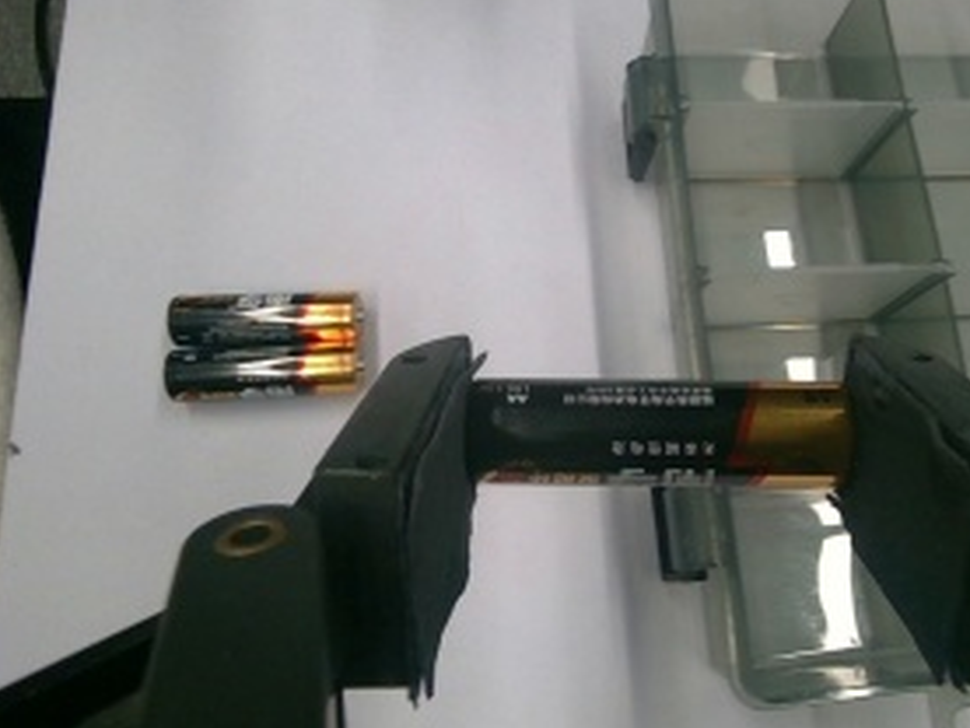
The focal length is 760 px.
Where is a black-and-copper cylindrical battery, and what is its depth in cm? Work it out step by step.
Location: (604, 432)
Edges: (470, 428), (851, 437)
Size in pixels = sqrt((851 - 470)^2 + (437 - 428)^2) = 381 px
Actual size ≈ 4.2 cm
Depth = focal length * actual size / size in pixels = 760 * 4.2 / 381 = 8.4 cm
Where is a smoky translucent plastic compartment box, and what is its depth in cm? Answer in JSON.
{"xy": [898, 117], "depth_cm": 20.8}
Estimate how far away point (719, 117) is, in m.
0.205
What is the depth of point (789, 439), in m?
0.084
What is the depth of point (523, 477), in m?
0.086
